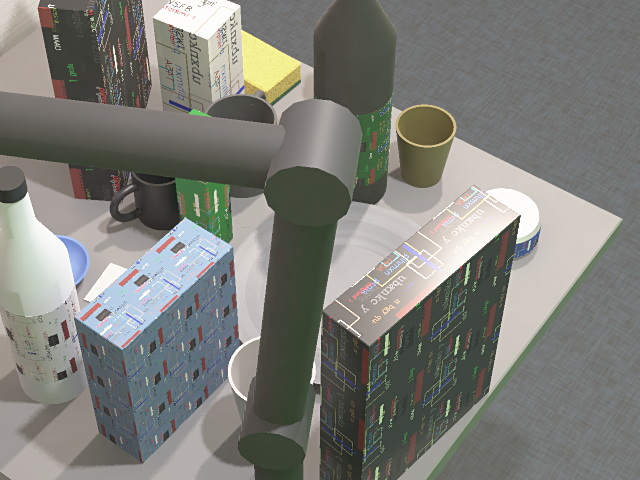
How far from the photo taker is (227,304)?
4.323 ft

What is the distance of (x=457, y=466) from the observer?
2.162m

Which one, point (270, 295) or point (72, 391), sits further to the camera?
point (72, 391)

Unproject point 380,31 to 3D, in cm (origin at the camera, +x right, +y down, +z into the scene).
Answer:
(6.3, -21.6, 138.1)

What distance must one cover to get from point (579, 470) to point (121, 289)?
3.783ft

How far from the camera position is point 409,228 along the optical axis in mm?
1519

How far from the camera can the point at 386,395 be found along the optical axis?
1177mm

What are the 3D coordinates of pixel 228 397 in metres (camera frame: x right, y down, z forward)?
(-0.095, 0.164, 1.388)

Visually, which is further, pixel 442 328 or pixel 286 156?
pixel 442 328

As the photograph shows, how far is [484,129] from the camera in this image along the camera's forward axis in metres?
2.667

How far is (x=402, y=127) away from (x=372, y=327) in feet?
1.665

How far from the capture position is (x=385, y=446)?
1.247 metres

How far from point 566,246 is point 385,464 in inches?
15.44

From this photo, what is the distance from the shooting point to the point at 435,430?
1332mm

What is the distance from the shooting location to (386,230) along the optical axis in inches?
59.94

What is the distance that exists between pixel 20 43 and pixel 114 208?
37.5cm

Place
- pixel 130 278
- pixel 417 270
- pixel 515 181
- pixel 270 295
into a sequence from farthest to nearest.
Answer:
1. pixel 515 181
2. pixel 130 278
3. pixel 417 270
4. pixel 270 295
